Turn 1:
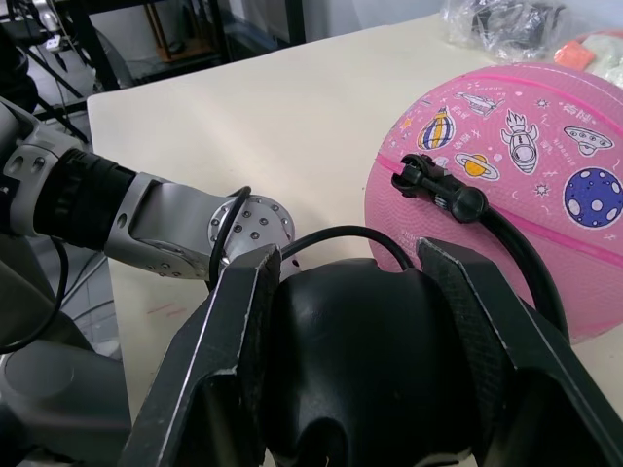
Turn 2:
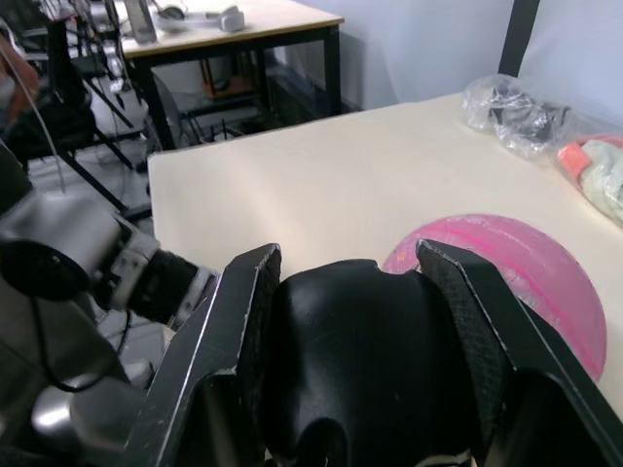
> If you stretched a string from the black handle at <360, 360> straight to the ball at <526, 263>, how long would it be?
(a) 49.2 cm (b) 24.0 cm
(b)
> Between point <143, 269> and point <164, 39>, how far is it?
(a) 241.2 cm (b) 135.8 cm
(b)
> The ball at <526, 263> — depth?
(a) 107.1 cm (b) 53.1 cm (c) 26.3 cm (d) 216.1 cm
(c)
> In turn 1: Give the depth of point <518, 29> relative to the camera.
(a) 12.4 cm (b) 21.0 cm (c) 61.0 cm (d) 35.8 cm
(c)
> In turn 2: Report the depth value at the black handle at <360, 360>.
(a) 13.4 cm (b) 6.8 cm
(b)
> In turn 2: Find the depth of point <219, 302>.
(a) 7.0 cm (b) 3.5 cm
(a)
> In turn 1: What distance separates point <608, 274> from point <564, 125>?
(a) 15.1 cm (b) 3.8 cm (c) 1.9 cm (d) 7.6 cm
(d)
